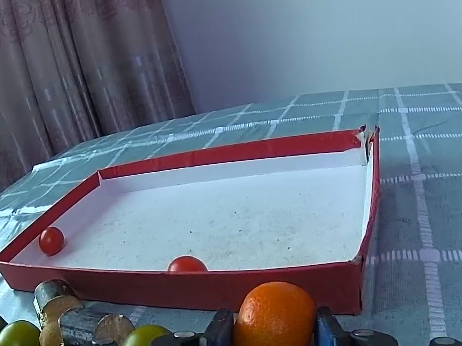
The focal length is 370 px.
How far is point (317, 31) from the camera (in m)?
1.054
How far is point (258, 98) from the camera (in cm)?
129.7
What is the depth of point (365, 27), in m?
0.977
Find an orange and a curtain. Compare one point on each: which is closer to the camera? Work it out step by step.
Orange: at (275, 329), depth ≈ 12.5 cm
Curtain: at (44, 36), depth ≈ 83.2 cm
Compare the depths: 12.5 < 83.2
Answer: orange
